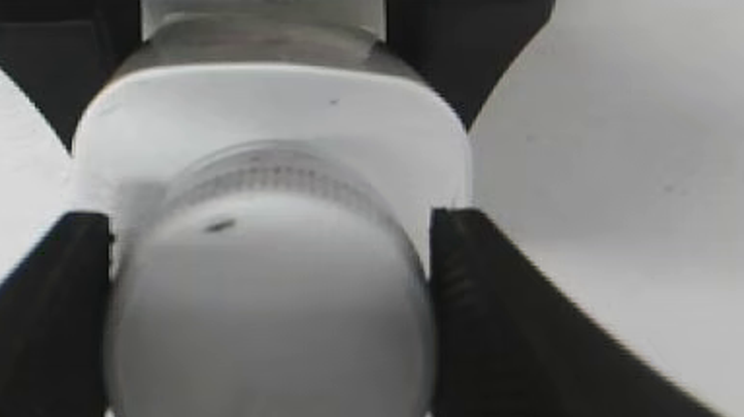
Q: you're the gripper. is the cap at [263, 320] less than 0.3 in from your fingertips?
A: No
